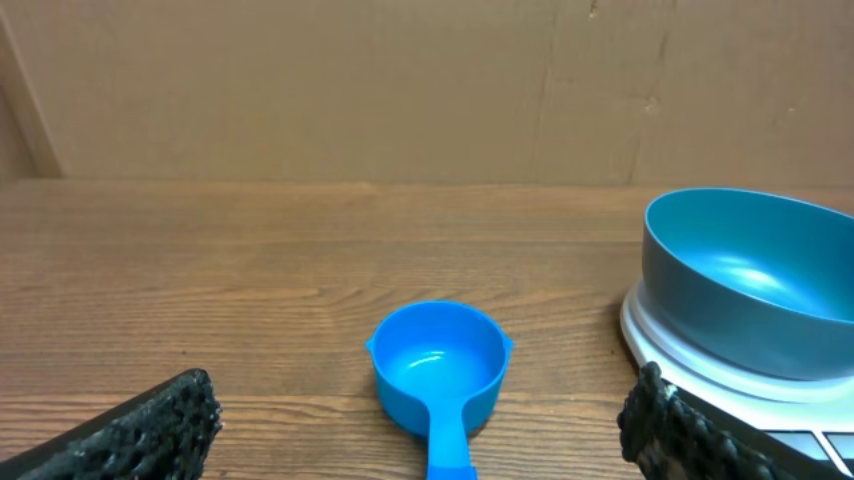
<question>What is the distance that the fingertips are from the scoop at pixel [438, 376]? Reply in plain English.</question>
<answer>Roughly 22 cm.</answer>
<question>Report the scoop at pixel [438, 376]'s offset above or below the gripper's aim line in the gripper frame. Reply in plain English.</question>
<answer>It's 15 cm down in the gripper's frame.</answer>
